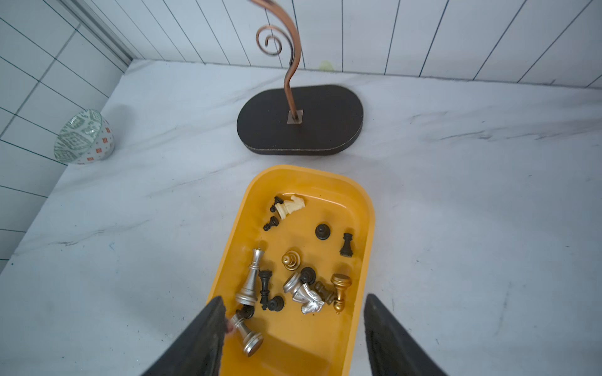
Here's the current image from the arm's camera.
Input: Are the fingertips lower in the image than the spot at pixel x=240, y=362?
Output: No.
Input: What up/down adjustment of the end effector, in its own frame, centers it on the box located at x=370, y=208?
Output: 3.6 centimeters down.
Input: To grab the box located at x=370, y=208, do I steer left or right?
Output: Right.
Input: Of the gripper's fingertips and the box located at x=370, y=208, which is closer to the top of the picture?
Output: The box located at x=370, y=208.
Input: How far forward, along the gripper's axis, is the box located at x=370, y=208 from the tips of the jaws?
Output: Approx. 13.9 centimeters.
